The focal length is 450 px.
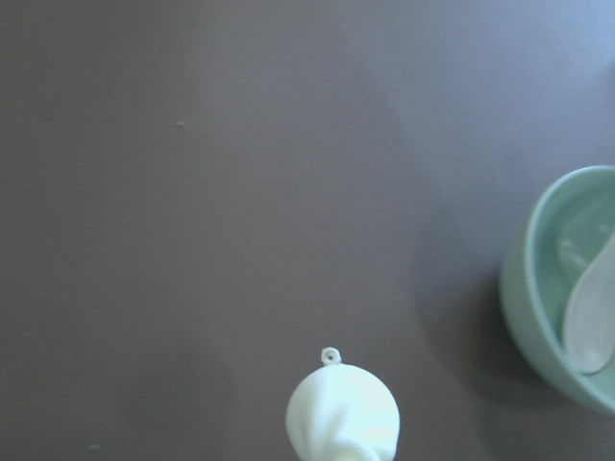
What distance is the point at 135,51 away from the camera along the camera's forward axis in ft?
0.983

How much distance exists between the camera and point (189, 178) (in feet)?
0.914

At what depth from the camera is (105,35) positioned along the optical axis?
0.300 m

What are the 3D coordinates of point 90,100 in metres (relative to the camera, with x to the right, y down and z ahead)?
(-0.138, -0.085, 0.284)

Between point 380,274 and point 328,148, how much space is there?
91 millimetres

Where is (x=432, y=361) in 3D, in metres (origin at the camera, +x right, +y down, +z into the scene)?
(0.075, 0.077, 0.268)

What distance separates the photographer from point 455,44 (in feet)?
1.143

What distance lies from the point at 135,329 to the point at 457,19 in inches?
13.03

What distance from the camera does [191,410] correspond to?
0.239 m

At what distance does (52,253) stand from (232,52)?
0.575ft

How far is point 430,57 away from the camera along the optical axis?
1.113ft

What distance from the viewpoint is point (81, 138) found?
276mm

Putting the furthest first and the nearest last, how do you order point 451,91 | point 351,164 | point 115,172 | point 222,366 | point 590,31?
point 590,31 > point 451,91 > point 351,164 > point 115,172 > point 222,366

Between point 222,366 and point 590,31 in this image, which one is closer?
point 222,366

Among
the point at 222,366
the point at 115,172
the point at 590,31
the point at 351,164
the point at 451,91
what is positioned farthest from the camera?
the point at 590,31

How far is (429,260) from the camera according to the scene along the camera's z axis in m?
0.288

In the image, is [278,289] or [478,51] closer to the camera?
[278,289]

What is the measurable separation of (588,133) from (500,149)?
80 mm

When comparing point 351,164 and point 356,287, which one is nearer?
point 356,287

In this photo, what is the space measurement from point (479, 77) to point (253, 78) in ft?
0.567

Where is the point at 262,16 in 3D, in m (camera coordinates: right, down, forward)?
(-0.033, -0.157, 0.325)

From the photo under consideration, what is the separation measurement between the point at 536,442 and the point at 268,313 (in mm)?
177

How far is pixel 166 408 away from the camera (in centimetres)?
23.7
